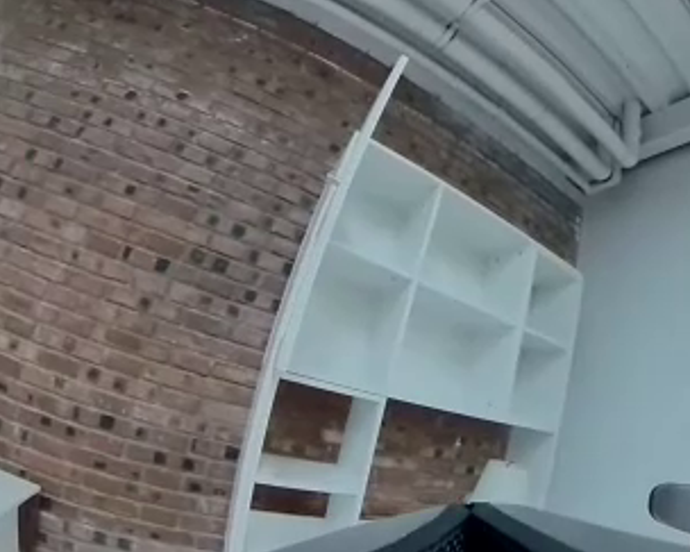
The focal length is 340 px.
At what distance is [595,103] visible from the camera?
4.638 feet

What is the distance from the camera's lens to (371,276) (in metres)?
0.981

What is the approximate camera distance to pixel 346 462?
2.958ft

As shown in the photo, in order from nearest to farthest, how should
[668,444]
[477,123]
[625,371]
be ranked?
[668,444], [625,371], [477,123]

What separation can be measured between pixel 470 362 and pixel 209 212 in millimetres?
997

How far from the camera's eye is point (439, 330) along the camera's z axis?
116.8 cm

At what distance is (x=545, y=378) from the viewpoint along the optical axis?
42.86 inches

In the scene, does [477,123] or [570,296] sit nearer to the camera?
[570,296]

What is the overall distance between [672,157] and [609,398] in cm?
131.9

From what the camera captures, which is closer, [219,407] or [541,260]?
[219,407]

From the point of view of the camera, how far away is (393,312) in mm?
950

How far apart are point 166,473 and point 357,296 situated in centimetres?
77.5

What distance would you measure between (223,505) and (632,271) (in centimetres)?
189.9

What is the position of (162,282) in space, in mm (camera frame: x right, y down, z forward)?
(-533, 6, 1021)

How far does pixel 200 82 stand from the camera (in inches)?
46.09

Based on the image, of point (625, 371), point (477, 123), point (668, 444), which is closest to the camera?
point (668, 444)

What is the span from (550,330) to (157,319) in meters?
1.352

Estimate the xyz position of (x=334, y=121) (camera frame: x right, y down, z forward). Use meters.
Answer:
(-0.056, -0.573, 1.298)

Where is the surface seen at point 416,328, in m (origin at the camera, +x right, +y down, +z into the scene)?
(0.238, 0.175, 1.143)

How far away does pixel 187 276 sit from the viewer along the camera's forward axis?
1045 mm

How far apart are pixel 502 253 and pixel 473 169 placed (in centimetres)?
47.0

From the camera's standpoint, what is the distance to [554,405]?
1.003 m

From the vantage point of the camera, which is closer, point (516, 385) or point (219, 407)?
point (219, 407)
